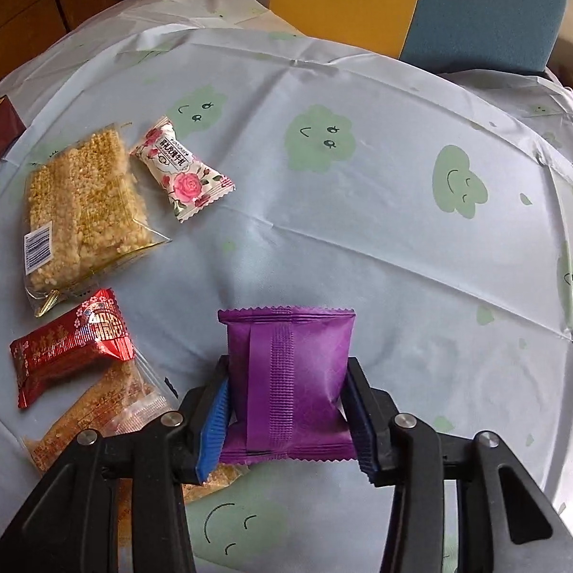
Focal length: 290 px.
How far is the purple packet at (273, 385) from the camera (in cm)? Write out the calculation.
Actual size: about 4.1 cm
Edge pixels: (229, 385), (343, 385)
Size in pixels = 343 - 229 = 114 px
Depth = focal length * actual size / size in pixels = 290 * 4.1 / 114 = 10.4 cm
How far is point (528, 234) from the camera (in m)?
0.15
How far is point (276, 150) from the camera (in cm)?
16.2
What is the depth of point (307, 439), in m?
0.09
